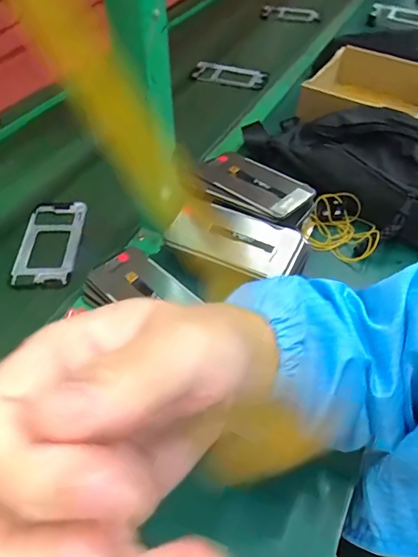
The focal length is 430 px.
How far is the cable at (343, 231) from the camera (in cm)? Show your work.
Edges: (318, 196), (361, 261)
Actual size: about 10.1 cm
Apparent size = sqrt((361 - 318)^2 + (261 - 196)^2) = 78 px
Depth = focal length * actual size / apparent size = 430 * 10.1 / 78 = 55.7 cm
